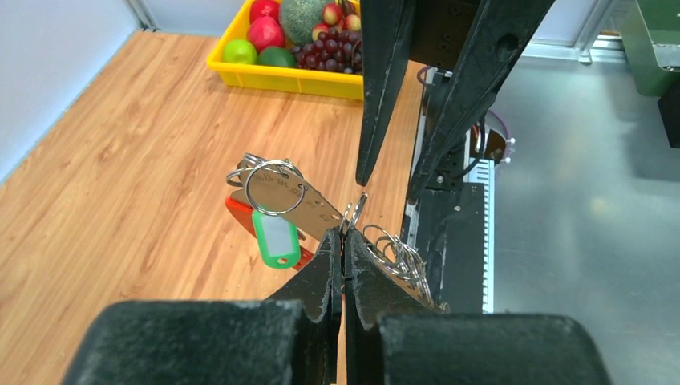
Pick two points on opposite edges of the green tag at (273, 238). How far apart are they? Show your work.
Real size ~ 1.7 cm
Edges: (257, 242), (297, 234)
Apparent size = sqrt((297 - 257)**2 + (242 - 234)**2) = 41 px
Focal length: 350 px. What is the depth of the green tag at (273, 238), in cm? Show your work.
Distance from the camera = focal length * real size / apparent size = 350 * 1.7 / 41 = 14.5 cm
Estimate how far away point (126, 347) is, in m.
0.031
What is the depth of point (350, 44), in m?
0.617
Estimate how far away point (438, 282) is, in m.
0.467
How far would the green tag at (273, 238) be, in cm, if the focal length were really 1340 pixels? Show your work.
Distance from the camera = focal length * real size / apparent size = 1340 * 1.7 / 41 = 55.6 cm
